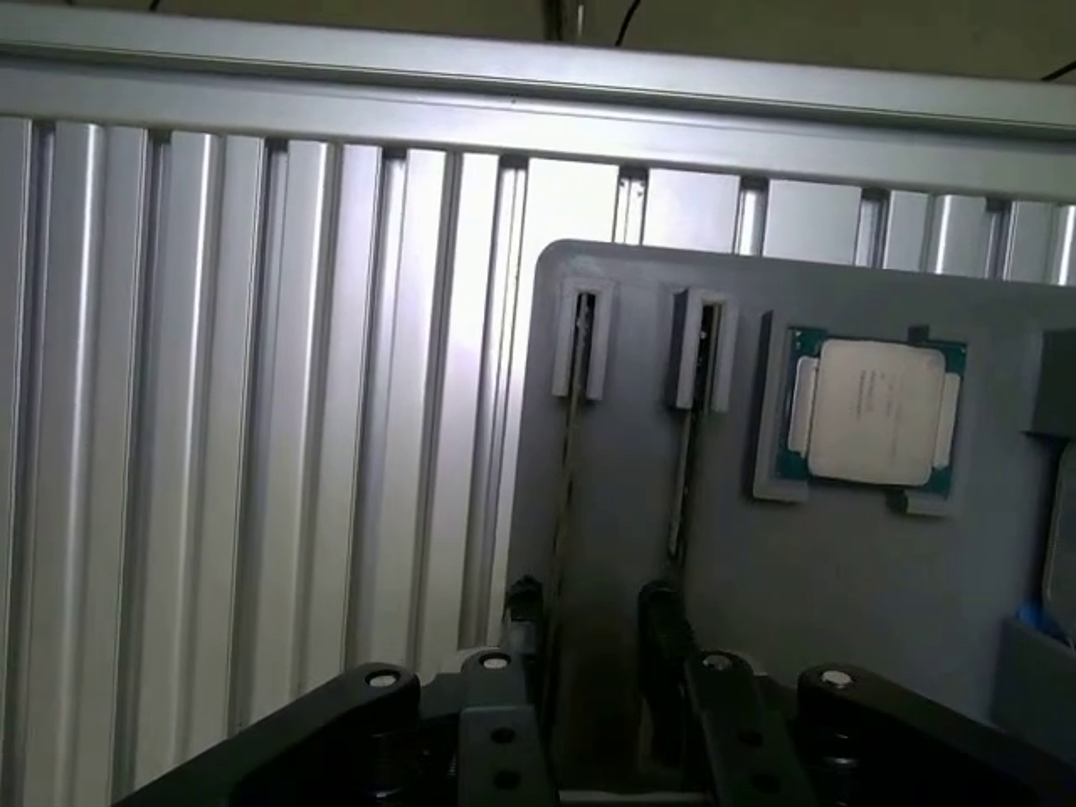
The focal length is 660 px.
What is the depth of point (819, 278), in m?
0.208
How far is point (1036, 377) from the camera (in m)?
0.205
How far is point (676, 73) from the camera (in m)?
0.214
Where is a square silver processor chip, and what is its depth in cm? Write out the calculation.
Position in the image: (871, 424)
Edges: (795, 403), (953, 422)
Span in the image = sqrt((953 - 795)^2 + (422 - 403)^2) = 159 px
Actual span ≈ 4.8 cm
Distance = focal length * actual span / span in the image = 660 * 4.8 / 159 = 19.9 cm
